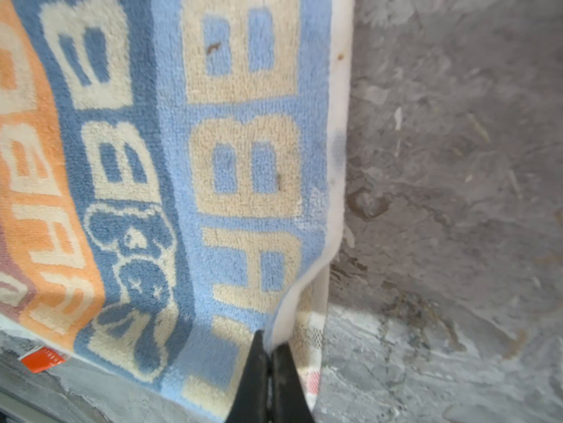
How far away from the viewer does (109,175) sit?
0.098 m

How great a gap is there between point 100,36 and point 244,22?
54 millimetres

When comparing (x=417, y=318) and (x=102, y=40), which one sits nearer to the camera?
(x=102, y=40)

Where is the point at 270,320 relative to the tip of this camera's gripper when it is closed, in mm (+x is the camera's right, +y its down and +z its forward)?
(2, -8, 0)

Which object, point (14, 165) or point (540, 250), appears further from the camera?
point (14, 165)

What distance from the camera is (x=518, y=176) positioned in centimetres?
7.8

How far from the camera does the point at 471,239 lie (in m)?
0.087

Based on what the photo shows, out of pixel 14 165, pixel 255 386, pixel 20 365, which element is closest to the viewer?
pixel 255 386

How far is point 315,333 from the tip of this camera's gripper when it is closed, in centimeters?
2.6

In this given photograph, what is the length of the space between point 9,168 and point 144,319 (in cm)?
9.8

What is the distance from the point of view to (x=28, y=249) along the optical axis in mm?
123

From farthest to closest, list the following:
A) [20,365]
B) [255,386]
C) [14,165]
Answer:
[20,365], [14,165], [255,386]

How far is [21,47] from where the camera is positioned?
8.8cm

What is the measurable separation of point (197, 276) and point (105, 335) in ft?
0.203

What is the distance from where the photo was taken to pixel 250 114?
0.258 ft

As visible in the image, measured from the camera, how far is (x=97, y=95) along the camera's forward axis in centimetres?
8.7

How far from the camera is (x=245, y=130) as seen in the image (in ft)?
0.264

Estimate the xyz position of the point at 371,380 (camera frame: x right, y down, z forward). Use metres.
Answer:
(0.042, 0.075, 0.117)

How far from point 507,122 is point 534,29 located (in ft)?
0.072

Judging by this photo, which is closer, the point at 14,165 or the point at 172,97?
the point at 172,97

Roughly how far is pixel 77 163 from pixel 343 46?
115mm

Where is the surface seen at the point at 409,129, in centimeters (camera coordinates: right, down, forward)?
(4.2, -2.6, 8.1)

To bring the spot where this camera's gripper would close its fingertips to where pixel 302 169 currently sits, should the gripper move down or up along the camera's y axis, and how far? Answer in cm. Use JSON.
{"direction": "up", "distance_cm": 6.2}

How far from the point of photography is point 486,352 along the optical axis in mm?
99

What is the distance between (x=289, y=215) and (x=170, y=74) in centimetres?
6.2

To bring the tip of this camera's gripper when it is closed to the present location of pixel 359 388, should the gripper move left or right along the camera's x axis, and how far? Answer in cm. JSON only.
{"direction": "right", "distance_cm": 4.5}

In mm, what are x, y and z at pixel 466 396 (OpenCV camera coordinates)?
(79, 73, 107)
